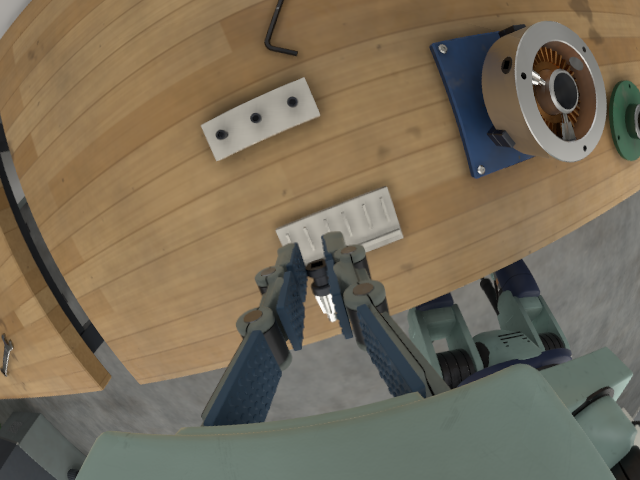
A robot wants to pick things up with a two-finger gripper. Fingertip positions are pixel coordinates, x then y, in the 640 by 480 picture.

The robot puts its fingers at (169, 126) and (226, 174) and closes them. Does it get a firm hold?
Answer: No

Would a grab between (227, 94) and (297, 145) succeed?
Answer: Yes

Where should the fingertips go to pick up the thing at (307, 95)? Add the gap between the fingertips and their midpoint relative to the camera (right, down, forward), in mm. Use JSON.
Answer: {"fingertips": [[248, 91], [272, 147]], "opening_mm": 63, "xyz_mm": [-59, -118, 272]}

